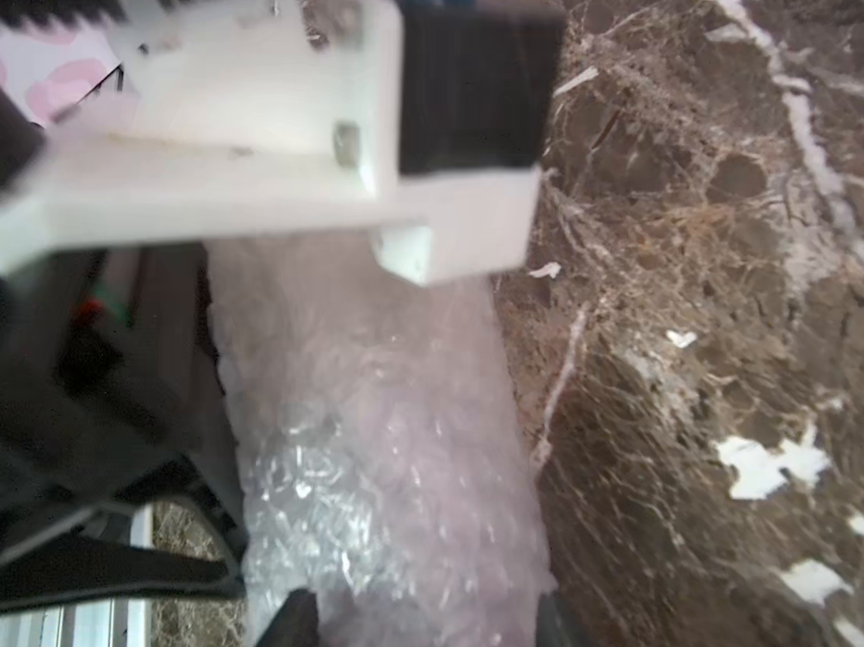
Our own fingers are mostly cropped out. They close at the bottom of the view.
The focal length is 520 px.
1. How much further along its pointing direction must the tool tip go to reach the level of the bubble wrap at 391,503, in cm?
1.6 centimetres
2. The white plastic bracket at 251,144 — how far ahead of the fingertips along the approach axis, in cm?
2.8 centimetres
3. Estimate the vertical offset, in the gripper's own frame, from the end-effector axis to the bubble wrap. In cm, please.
up by 1.0 centimetres
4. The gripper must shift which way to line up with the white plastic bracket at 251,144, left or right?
left
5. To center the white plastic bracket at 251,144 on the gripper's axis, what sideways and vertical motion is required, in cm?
left by 3.0 centimetres, up by 7.4 centimetres
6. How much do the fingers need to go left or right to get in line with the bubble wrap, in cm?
left by 0.8 centimetres
